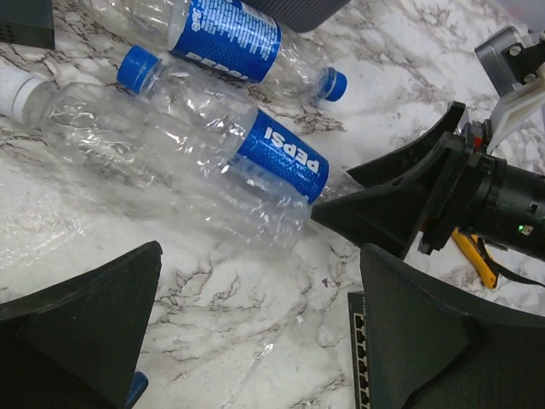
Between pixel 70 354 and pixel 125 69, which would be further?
pixel 125 69

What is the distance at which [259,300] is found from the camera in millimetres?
294

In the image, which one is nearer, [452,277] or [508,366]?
[508,366]

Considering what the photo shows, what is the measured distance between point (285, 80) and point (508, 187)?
204 mm

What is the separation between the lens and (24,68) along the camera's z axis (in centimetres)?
22.6

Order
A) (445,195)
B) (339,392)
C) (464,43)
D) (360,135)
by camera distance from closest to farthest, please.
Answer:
(445,195) < (339,392) < (360,135) < (464,43)

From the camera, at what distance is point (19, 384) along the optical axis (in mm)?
67

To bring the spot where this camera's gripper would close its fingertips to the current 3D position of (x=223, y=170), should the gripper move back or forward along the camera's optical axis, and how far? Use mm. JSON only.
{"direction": "forward", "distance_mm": 116}

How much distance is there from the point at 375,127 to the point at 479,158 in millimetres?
211

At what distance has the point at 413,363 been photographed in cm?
9.2

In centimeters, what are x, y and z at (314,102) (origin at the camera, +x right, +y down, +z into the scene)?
(4.2, -11.4, 36.0)

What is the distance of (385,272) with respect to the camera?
0.12 m

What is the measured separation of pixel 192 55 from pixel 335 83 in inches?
5.78

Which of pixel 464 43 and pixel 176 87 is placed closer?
pixel 176 87

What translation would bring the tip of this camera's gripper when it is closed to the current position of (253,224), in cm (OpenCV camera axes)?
(-1.2, -0.5, 13.6)

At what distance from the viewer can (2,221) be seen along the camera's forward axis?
20.9 cm

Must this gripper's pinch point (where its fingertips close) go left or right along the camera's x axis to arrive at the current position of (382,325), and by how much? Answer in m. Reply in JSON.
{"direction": "right", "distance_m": 0.045}

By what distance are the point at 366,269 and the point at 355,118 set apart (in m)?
0.29

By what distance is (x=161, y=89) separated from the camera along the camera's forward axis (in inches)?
9.68

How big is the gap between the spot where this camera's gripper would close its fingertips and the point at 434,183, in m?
0.13

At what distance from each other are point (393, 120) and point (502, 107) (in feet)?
0.73

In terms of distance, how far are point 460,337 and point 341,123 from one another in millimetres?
332

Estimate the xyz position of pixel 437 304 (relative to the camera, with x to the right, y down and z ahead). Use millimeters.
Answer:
(39, 23, 80)

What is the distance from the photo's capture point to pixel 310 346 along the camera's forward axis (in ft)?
1.03

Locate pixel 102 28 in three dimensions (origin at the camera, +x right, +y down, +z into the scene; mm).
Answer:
(-134, -140, 256)

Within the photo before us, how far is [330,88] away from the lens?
0.34 metres

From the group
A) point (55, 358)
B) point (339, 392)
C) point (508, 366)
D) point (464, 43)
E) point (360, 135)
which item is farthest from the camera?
point (464, 43)
